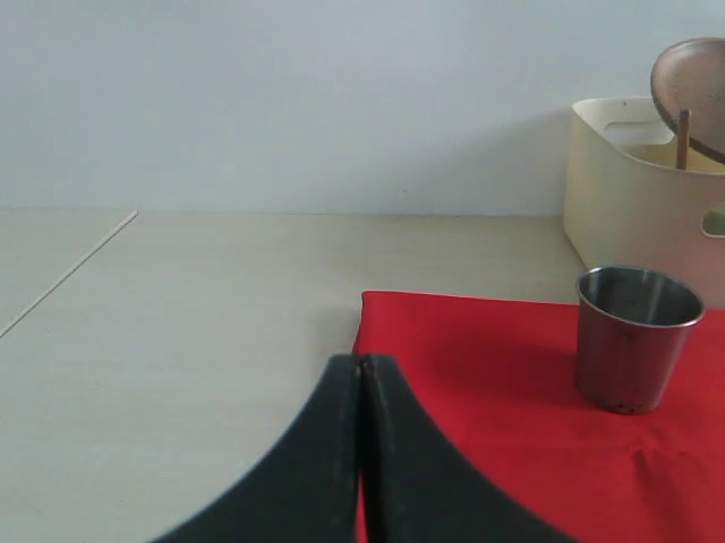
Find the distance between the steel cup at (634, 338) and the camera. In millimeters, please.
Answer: 336 millimeters, roughly.
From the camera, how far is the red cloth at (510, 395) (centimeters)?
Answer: Roughly 38.0 centimeters from the viewpoint.
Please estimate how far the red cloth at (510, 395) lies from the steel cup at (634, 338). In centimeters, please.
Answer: Best guess: 8.9 centimeters.
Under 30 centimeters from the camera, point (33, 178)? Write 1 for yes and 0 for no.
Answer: 0
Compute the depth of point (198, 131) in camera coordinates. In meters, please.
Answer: Estimated at 0.643 meters.
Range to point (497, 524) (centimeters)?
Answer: Looks like 6.2 centimeters.
